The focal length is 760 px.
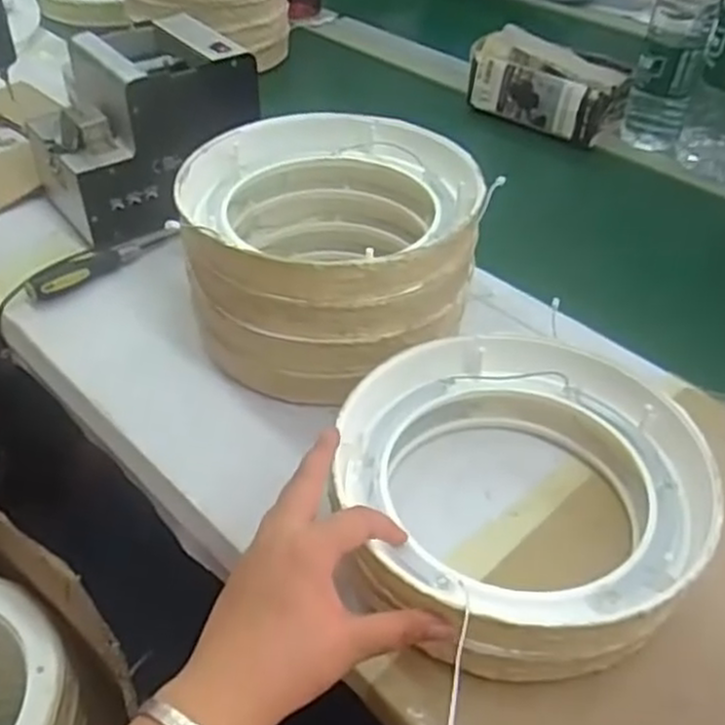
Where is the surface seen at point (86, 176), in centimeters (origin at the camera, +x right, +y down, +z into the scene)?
(-23.0, -15.5, 63.2)

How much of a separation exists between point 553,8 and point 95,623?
1.077 metres

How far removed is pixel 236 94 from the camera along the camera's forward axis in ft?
2.163

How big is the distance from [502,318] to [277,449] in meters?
0.223

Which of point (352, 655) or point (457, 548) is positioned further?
point (457, 548)

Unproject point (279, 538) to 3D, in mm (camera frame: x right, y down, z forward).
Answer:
(-41, 86, 370)

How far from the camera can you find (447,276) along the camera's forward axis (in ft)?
1.686

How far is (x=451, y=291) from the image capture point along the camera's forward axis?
53.2 centimetres

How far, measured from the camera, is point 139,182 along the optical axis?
0.655 meters

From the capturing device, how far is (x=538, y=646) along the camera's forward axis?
37.8cm

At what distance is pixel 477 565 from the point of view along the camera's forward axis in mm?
450

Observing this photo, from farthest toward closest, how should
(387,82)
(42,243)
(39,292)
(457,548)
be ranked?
(387,82)
(42,243)
(39,292)
(457,548)

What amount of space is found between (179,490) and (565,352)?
266 millimetres

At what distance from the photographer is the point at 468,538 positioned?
0.459m

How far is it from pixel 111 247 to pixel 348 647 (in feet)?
1.462

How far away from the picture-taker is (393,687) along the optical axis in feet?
1.321

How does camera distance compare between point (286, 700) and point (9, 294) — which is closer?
point (286, 700)

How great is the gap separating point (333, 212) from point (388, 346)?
166mm

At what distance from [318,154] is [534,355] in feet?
0.794

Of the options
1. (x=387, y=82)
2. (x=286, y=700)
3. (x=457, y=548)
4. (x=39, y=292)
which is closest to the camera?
(x=286, y=700)

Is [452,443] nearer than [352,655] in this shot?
No

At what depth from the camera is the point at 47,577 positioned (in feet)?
1.829

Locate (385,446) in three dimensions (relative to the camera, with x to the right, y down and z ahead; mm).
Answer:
(14, 52, 464)
